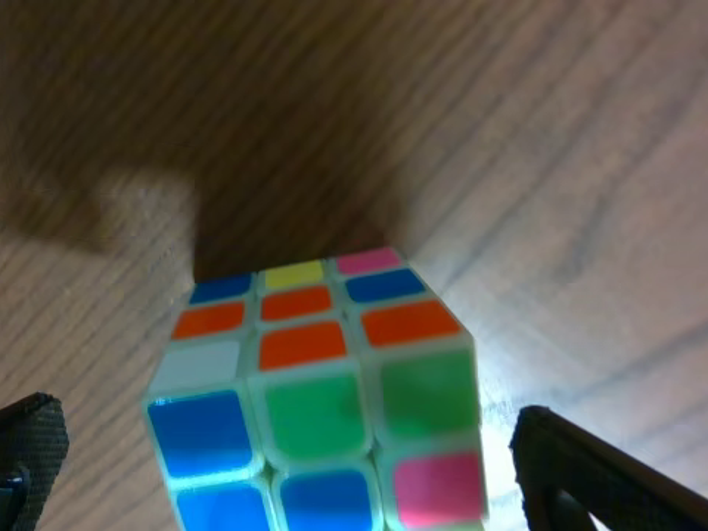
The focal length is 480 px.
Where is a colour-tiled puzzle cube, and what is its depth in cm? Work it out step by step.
Pixel: (310, 404)
Edges: (145, 409), (475, 385)
Size in the image = √((475 - 145)² + (409 - 385)²) = 331 px
True size ≈ 5.4 cm
Distance = focal length × true size / size in the image = 480 × 5.4 / 331 = 7.8 cm
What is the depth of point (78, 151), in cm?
12.2
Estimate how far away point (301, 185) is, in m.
0.123
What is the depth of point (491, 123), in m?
0.117
